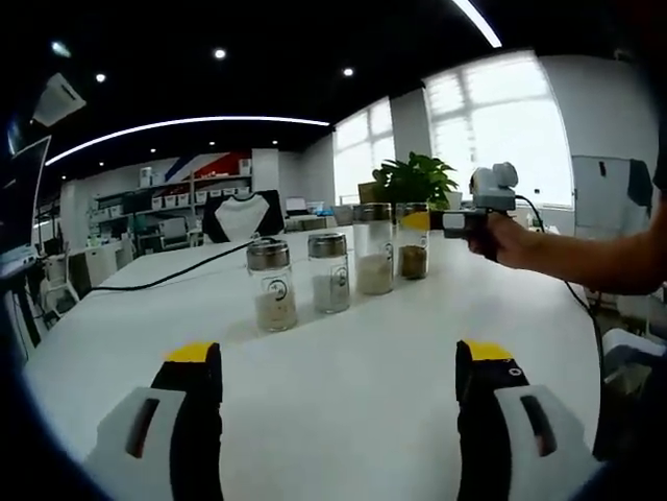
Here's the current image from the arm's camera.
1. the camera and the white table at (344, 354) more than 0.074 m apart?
Yes.
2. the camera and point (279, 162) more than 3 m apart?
Yes.
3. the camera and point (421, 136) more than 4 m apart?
No.
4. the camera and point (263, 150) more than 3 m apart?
Yes.
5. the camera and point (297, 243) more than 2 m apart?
No.
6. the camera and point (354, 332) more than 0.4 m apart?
No.
